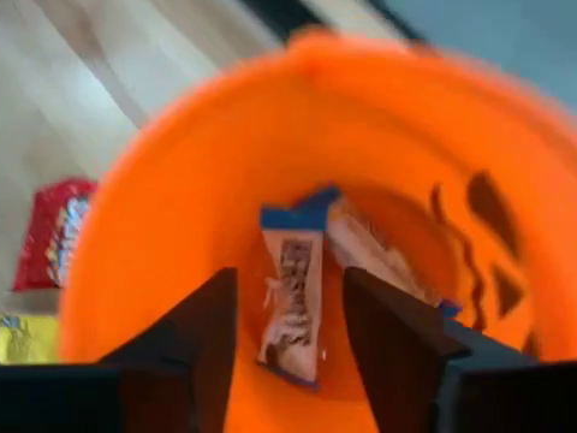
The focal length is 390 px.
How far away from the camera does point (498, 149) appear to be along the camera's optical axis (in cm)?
10.6

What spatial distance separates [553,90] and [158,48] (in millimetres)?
214

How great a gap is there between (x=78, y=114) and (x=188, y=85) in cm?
7.7

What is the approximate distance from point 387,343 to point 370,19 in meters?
0.183

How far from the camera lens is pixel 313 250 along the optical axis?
0.568ft

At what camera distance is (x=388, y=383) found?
79 mm

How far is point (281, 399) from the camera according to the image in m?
0.175

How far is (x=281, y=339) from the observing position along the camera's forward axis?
6.50 inches

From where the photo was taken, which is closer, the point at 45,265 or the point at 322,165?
the point at 322,165

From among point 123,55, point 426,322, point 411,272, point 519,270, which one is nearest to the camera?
point 426,322

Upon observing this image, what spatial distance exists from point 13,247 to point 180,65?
16.1 cm

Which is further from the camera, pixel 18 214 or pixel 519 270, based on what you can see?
pixel 18 214

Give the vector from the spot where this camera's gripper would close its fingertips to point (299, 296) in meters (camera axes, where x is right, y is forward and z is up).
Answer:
(0.003, 0.058, -0.016)

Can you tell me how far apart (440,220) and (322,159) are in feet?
0.209

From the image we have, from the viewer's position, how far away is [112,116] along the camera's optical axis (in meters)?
0.236

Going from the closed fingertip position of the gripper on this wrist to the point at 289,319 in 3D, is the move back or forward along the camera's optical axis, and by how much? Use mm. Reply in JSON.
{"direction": "forward", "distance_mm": 55}

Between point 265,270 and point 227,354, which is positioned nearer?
point 227,354

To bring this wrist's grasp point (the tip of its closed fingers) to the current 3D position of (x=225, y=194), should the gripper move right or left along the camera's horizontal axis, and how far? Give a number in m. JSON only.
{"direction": "left", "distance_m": 0.027}

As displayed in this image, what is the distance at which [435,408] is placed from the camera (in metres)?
0.063

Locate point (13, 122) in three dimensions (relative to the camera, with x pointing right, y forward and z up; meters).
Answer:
(-0.186, 0.249, 0.064)

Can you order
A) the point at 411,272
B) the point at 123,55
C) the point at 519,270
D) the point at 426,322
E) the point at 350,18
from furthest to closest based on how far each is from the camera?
the point at 123,55
the point at 350,18
the point at 411,272
the point at 519,270
the point at 426,322

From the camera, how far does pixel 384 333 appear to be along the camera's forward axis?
8.1 centimetres

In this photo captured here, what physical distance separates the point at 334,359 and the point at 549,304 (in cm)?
9.8

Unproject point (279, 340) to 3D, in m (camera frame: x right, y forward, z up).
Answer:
(-0.004, 0.165, -0.053)

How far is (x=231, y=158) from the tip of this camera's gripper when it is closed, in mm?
49

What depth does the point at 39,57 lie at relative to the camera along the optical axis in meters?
0.249

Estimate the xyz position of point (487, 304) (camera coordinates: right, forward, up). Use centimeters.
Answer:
(7.9, 16.2, -3.5)
